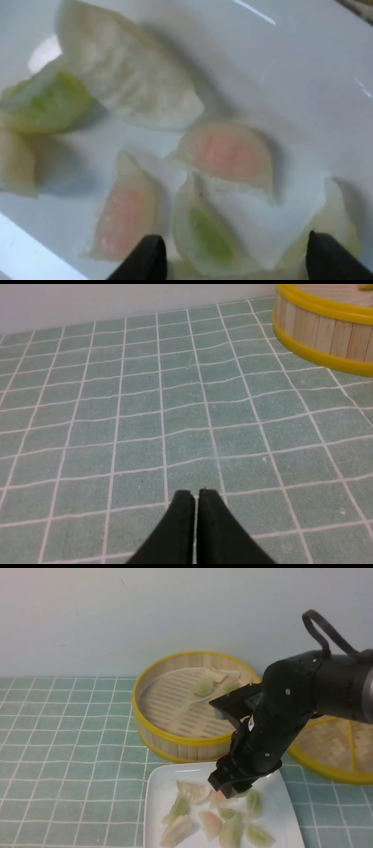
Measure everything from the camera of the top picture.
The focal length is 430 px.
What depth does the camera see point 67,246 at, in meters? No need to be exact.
0.19
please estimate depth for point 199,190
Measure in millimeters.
174
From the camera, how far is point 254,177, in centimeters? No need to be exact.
17
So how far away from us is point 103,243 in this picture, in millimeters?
180
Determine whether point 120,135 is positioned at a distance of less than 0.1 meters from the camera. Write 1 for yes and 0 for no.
0
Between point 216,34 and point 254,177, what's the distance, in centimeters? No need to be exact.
6
